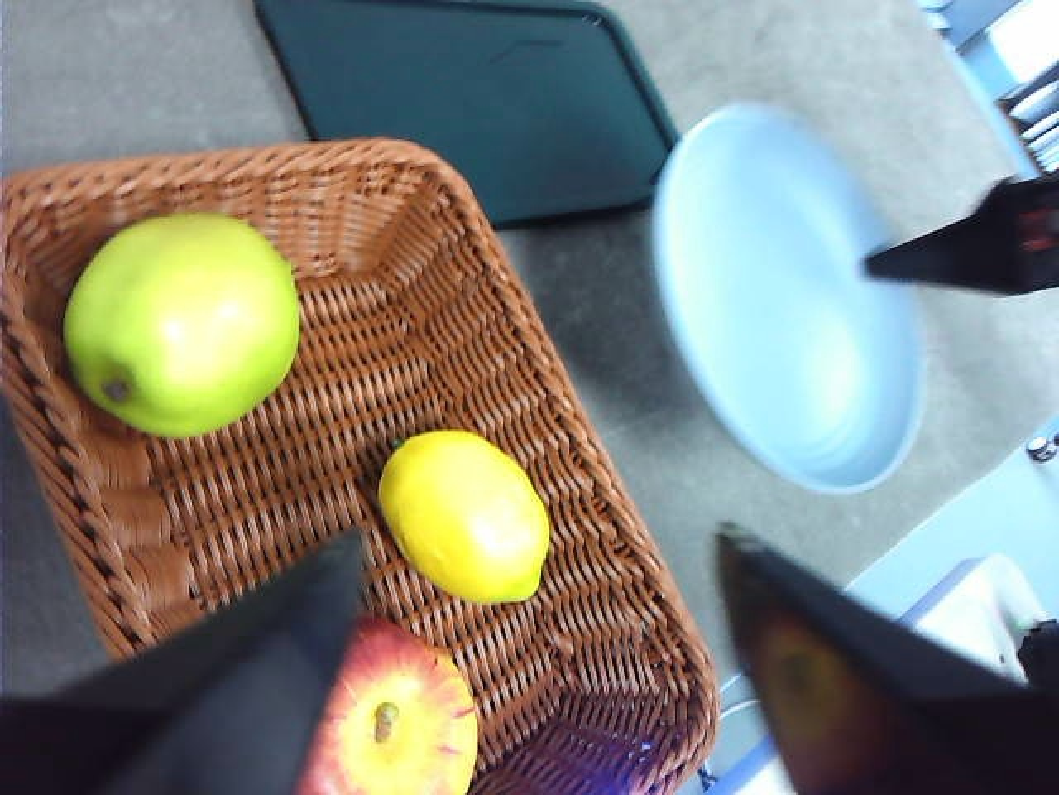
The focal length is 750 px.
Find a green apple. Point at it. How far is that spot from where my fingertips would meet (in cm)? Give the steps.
Where the fingertips would meet: at (541, 550), depth ≈ 13.3 cm
Green apple: at (182, 323), depth ≈ 24.3 cm
Forward = object depth − fingertip depth = 24.3 − 13.3 = 11.0 cm
Right of the fingertips ≈ -11.5 cm
Down from the fingertips ≈ -5.1 cm
Total distance = √(forward² + right² + down²) = √(11.0² + (-11.5)² + (-5.1)²) = 16.7 cm
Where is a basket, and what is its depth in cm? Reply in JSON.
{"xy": [546, 433], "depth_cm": 33.2}
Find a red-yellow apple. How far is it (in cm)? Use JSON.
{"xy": [389, 722], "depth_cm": 22.8}
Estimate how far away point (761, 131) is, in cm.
38.7
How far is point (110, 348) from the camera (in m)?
0.239
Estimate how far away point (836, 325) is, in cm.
41.3
